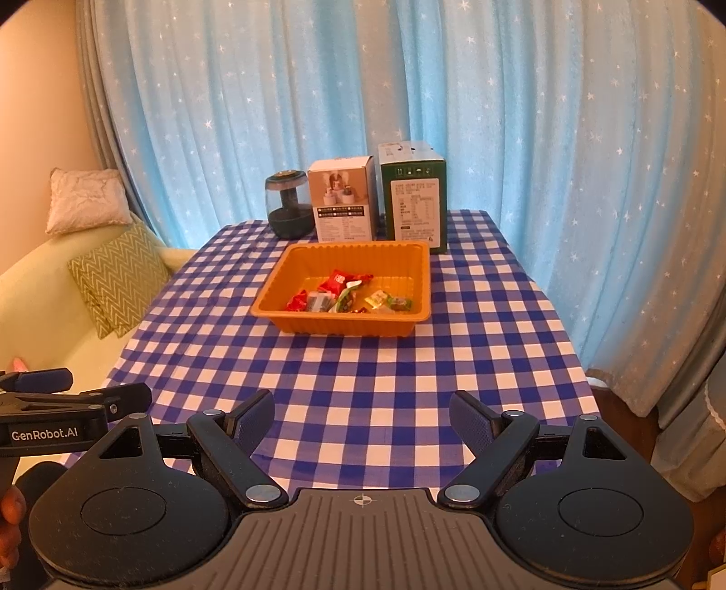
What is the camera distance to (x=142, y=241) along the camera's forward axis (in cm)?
125.1

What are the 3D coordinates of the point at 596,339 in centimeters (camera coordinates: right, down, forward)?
(85.8, 9.5, 102.7)

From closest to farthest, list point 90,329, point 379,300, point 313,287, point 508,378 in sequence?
point 508,378 → point 379,300 → point 313,287 → point 90,329

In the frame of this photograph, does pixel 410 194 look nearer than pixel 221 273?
Yes

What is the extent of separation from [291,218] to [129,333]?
0.874 m

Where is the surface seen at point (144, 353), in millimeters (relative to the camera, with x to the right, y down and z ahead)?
(-408, 76, 542)

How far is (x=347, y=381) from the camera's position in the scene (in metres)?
0.460

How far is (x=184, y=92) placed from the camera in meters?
0.926

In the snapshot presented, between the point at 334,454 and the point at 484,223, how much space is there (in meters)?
0.677

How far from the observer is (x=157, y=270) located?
49.62 inches

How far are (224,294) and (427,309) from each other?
42.5 cm

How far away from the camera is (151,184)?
1260 millimetres

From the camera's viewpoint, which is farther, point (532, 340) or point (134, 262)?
point (134, 262)

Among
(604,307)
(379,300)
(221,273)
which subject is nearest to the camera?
(379,300)

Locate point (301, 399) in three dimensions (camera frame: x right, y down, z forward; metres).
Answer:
(-0.081, 0.116, 0.443)

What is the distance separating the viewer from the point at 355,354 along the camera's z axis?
500mm

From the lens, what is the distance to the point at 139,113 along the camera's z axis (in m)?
1.034

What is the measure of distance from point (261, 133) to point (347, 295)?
0.765m

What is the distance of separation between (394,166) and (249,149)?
2.261 feet

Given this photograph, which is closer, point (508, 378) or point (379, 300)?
point (508, 378)

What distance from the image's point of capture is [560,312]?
99.6cm

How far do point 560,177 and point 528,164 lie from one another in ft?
0.325

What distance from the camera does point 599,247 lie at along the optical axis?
804mm
